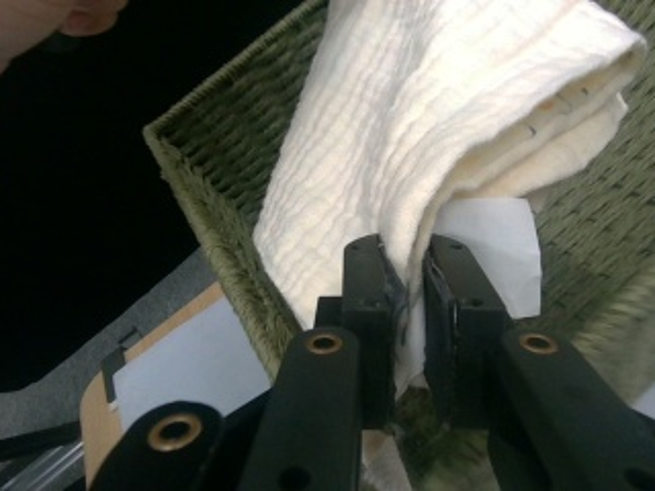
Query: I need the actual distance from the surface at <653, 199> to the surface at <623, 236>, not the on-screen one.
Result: 1.1 in
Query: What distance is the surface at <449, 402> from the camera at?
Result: 3.1 in
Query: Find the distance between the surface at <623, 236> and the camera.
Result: 8.7 in
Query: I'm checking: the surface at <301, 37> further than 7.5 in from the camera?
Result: yes
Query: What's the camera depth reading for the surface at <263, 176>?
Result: 12.8 in
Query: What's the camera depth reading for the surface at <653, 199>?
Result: 8.8 in
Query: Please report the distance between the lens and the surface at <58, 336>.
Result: 49.6 in
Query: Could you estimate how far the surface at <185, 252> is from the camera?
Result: 49.4 in
